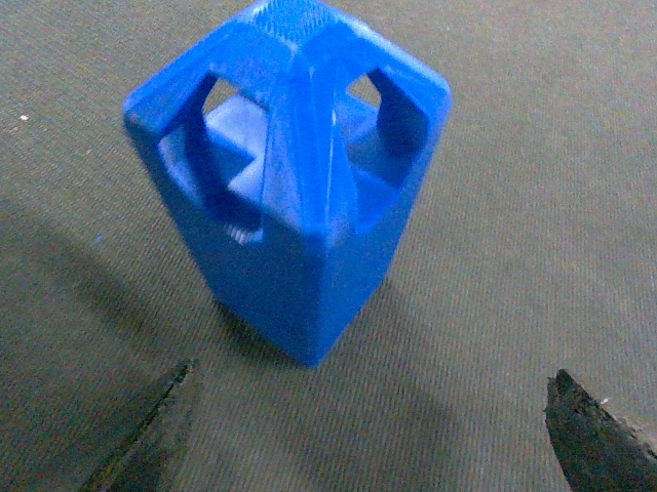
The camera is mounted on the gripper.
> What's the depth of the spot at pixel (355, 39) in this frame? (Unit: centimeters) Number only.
7.4
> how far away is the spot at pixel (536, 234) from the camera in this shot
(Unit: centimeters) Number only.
16.9
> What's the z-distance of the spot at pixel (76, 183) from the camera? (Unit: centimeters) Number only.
16.0
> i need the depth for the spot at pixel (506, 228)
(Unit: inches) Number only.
6.7
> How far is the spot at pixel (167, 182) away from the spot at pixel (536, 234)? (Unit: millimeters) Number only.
146
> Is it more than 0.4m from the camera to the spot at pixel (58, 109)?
No
